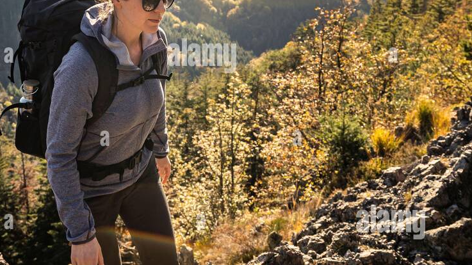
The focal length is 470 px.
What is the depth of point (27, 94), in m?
3.00
